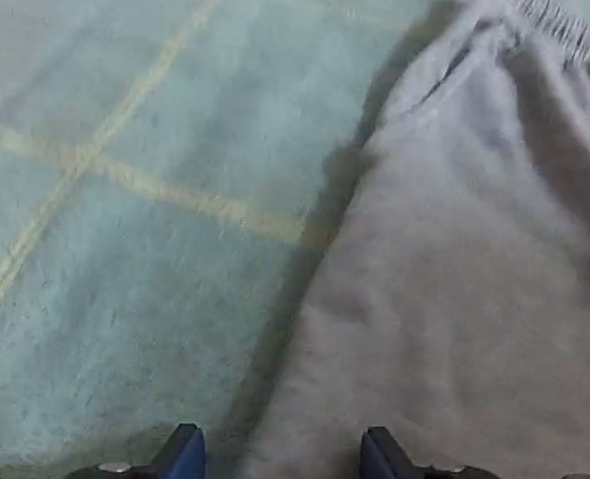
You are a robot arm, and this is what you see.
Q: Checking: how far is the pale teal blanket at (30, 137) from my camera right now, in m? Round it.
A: It's about 0.21 metres away.
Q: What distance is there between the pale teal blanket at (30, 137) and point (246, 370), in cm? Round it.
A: Looks like 12 centimetres.
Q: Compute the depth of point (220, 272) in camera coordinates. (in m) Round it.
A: The camera is 0.19 metres from point (220, 272).
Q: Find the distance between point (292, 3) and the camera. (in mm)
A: Its depth is about 293 millimetres.
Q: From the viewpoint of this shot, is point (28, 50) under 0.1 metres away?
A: Nope.
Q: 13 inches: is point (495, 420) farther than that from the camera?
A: Nope.
